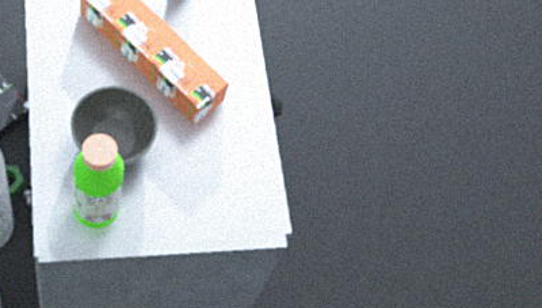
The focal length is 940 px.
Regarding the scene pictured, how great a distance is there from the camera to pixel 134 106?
3.125ft

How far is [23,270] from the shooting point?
118.8 cm

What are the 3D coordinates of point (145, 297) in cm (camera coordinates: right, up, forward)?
(-13.9, -16.0, 103.5)

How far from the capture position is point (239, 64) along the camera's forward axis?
1.021 m

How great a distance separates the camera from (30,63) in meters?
0.973

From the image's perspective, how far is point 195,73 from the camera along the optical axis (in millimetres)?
962

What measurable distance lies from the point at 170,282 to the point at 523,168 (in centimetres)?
62.7

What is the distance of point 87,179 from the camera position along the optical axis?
0.820m

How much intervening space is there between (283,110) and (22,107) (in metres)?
0.374

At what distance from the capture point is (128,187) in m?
0.934

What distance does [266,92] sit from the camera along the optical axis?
1.028 meters

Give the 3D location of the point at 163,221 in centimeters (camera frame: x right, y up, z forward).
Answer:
(-10.7, -6.7, 92.6)
